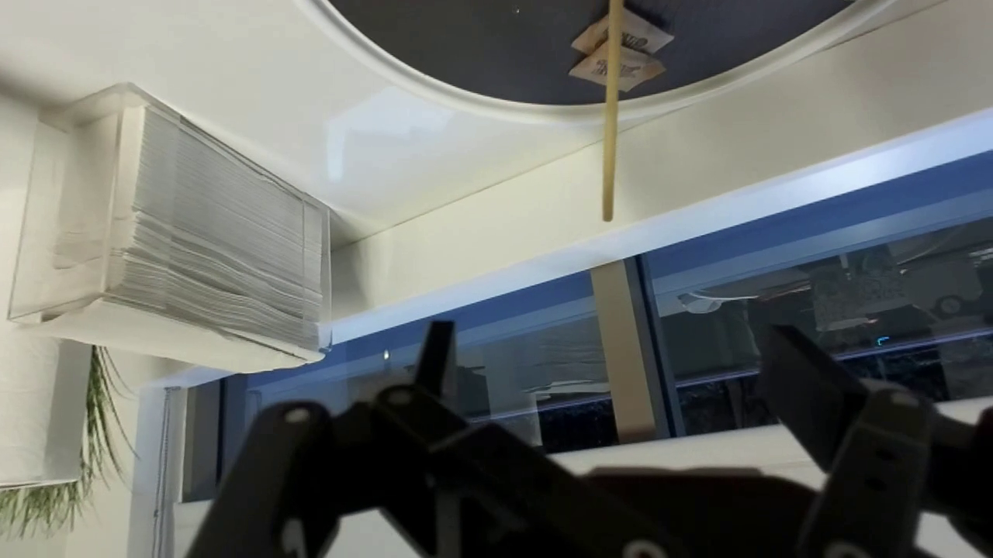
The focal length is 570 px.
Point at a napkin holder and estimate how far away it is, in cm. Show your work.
Location: (225, 233)
Edge pixels: (156, 355), (200, 129)
Size in pixels = sqrt((200 - 156)^2 + (355 - 129)^2) = 230 px
True size ≈ 20.6 cm
Depth = focal length * true size / size in pixels = 570 * 20.6 / 230 = 51.1 cm
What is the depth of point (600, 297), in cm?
69.3
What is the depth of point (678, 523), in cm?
8.4
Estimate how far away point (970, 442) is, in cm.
11.0
